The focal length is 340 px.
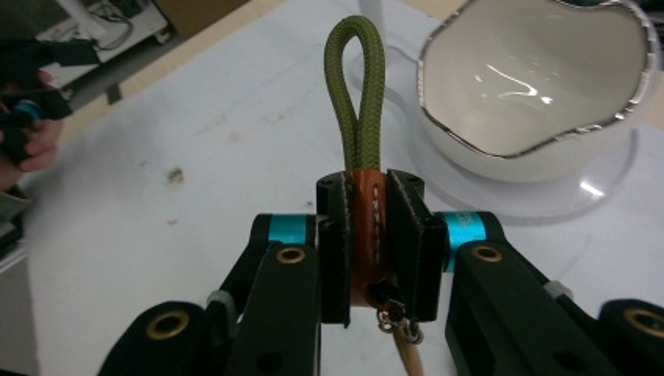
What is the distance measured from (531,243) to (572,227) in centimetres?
3.1

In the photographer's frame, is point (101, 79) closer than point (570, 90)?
No

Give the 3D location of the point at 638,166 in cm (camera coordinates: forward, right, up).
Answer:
(25.1, 22.8, 1.5)

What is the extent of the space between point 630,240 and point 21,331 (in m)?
0.493

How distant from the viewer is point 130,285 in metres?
0.300

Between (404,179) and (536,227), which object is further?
(536,227)

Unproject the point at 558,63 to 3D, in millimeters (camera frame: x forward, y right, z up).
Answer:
(242, 162, 89)

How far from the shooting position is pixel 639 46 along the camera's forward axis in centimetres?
18.0

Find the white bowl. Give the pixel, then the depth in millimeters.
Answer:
(541, 86), 264 millimeters

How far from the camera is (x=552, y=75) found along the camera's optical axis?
25.2cm

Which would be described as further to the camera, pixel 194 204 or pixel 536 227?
pixel 194 204

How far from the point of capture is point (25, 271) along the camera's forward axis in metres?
0.338

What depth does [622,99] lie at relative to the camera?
18.6cm

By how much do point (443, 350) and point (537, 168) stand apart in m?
0.129

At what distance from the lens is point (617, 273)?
0.219m

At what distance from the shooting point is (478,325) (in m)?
0.064

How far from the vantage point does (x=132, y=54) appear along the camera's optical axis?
1764 mm

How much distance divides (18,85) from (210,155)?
183 mm
